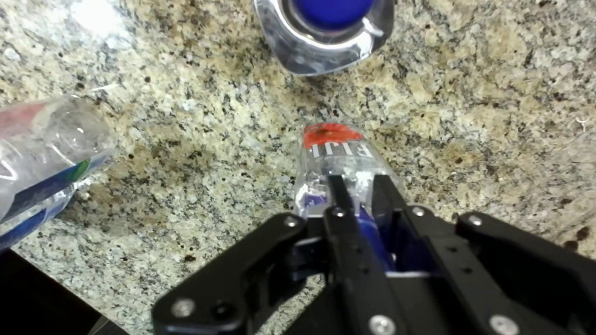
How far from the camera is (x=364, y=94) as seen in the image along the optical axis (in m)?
0.303

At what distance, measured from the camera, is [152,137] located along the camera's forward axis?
0.317 m

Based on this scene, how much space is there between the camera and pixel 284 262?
0.387 feet

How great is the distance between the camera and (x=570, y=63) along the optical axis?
293mm

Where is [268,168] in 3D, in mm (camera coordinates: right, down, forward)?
(-30, 0, 326)

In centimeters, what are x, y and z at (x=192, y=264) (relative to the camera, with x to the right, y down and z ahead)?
(-11.5, 10.2, 36.2)

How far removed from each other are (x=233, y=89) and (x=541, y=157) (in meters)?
0.293

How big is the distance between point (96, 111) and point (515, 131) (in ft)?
1.238

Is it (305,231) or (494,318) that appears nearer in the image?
(494,318)

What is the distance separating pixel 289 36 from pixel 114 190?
0.268 m

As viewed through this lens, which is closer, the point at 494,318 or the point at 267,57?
the point at 494,318

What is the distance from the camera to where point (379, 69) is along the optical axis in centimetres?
29.6

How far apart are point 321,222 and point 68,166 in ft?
0.695

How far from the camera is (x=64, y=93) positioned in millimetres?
301

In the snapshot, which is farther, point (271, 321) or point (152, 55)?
point (271, 321)

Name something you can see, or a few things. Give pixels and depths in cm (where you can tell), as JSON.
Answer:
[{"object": "counter", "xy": [209, 162], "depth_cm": 32.4}, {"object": "neighbour bottle", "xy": [326, 36]}]

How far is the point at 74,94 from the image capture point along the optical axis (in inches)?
11.93

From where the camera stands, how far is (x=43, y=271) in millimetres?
366
